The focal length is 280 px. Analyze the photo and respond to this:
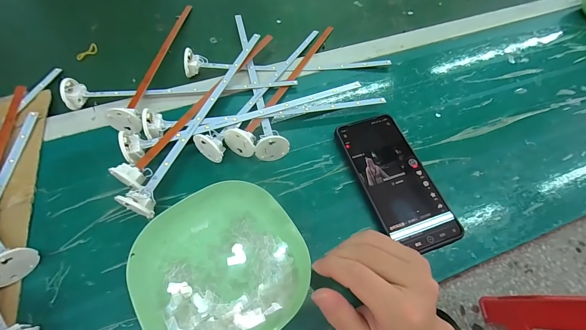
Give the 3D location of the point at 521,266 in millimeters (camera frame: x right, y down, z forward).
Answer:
(839, 373, 1010)

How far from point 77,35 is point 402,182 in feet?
1.789

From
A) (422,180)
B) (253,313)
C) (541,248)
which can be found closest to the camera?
(253,313)

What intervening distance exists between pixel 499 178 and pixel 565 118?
0.156 m

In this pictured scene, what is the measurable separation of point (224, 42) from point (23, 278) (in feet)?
1.272

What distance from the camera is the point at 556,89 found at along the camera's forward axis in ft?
1.298

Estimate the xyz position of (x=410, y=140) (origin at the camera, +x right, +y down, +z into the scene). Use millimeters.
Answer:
(147, -30, 344)

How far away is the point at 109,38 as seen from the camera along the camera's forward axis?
1.462 feet

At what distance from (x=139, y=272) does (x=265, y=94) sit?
246mm

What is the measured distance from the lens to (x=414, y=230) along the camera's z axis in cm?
27.7

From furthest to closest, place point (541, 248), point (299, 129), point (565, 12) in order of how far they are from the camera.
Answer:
1. point (541, 248)
2. point (565, 12)
3. point (299, 129)

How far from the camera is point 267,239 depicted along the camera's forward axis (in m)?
0.272

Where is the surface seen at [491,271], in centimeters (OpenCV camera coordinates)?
(71.7, 38.3, 99.3)

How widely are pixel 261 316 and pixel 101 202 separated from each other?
0.210m

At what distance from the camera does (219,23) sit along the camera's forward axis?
473 millimetres

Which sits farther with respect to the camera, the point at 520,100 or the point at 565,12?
the point at 565,12

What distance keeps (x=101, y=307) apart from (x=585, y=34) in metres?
0.776

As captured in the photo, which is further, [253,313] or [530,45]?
[530,45]

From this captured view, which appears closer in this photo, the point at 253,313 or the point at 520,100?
the point at 253,313

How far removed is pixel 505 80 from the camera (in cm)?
40.3

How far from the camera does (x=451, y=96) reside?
383 millimetres

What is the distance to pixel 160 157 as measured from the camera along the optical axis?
29.8 centimetres

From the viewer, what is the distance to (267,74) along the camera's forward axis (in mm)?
390
